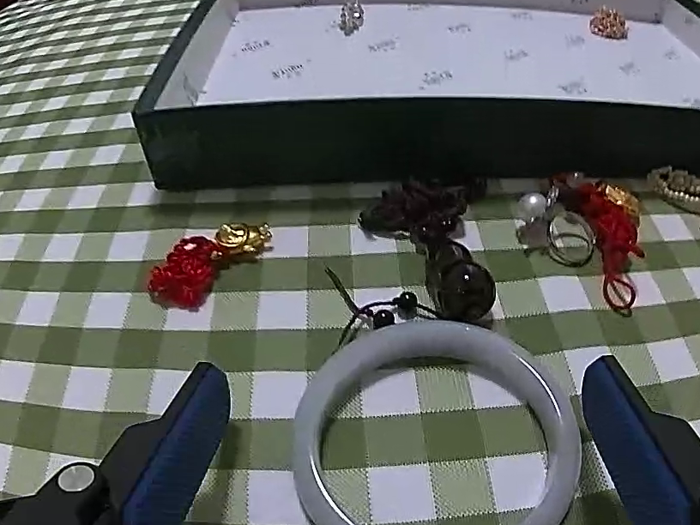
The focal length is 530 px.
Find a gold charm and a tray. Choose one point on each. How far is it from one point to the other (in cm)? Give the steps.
Gold charm: at (239, 238), depth ≈ 16.5 cm
Tray: at (473, 68), depth ≈ 27.3 cm
Difference in the image plane ≈ 12.7 cm
Depth difference = 27.3 - 16.5 = 10.8 cm
Total distance = √(difference in the image plane² + depth difference²) = √(12.7² + 10.8²) = 16.7 cm
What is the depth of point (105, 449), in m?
0.112
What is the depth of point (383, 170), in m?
0.194
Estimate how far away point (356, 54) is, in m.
0.277
